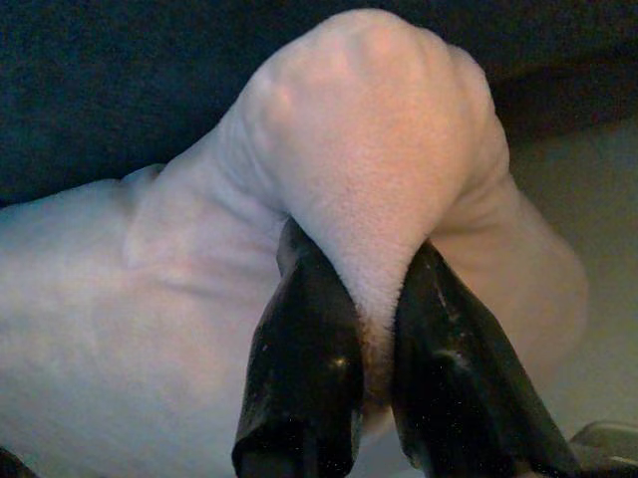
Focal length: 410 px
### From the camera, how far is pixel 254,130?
roughly 8.6 cm

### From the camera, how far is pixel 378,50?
roughly 7.5 cm

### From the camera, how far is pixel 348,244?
roughly 6.7 cm

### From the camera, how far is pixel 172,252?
roughly 13.6 cm

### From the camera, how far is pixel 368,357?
roughly 6.6 cm

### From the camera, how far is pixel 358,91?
roughly 7.1 cm

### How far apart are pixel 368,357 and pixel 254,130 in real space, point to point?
roughly 5.2 cm

